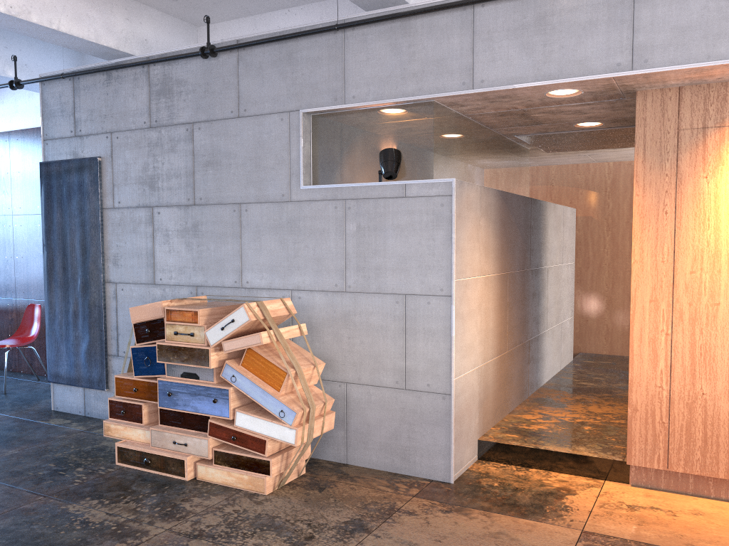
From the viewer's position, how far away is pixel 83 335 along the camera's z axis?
6.09 m

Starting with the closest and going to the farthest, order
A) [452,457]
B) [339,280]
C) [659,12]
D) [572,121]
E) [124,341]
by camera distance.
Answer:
[659,12] → [452,457] → [339,280] → [572,121] → [124,341]

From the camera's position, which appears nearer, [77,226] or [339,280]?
[339,280]

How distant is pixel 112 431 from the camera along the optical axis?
4971 millimetres

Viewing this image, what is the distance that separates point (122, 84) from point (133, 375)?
2658mm

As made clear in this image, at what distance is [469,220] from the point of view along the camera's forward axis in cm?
462

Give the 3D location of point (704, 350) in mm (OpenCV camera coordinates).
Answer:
(2047, 420, 4121)

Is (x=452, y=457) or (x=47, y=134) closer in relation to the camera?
(x=452, y=457)

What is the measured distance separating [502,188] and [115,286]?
3.75 m

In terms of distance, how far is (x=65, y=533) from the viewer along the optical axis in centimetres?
370

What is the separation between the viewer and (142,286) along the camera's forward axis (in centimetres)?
575

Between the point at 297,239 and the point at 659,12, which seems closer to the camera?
the point at 659,12

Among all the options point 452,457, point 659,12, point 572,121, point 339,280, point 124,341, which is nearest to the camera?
point 659,12

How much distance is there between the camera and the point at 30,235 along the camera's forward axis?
26.4 ft

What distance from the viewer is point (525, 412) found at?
5715mm

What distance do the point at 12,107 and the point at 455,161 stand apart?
6.39m

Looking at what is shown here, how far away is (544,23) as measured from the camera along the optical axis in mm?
3978

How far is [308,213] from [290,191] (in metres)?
0.24

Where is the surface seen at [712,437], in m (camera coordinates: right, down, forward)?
(2.11, 0.99, 4.13)

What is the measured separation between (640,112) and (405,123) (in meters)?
1.60

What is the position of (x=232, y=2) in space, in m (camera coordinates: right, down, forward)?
(-1.50, -2.68, 5.94)

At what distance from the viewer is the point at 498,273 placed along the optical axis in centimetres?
529

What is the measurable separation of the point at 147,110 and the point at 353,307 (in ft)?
8.79
